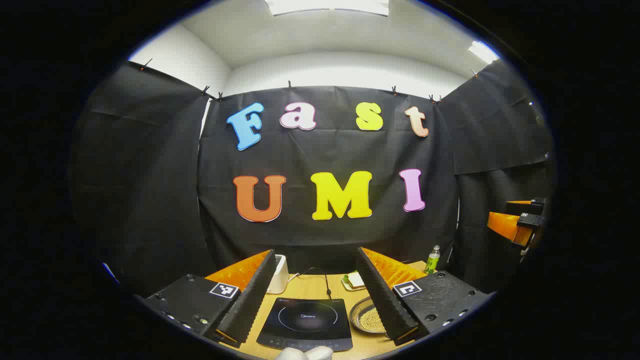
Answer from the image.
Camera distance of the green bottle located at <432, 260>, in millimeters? 514 mm
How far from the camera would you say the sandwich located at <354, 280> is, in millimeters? 600 mm
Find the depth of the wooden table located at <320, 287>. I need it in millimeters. 601 mm
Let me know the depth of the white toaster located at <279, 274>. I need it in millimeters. 535 mm
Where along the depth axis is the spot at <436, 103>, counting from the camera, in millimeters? 858 mm
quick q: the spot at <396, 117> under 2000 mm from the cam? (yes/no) Yes
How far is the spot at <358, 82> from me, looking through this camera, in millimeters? 1027 mm
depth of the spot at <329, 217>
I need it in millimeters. 858 mm
